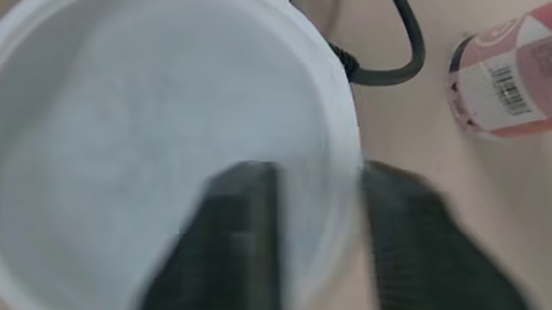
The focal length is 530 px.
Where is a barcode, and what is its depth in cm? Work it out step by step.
Location: (509, 94)
Edge pixels: (498, 69), (520, 114)
Size in pixels = √((520 - 498)² + (114 - 69)²) = 50 px
Physical size ≈ 2.6 cm
Depth = focal length × physical size / size in pixels = 530 × 2.6 / 50 = 27.6 cm
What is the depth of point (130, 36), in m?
0.10
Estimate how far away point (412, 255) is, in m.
0.07
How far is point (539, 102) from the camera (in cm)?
25.6
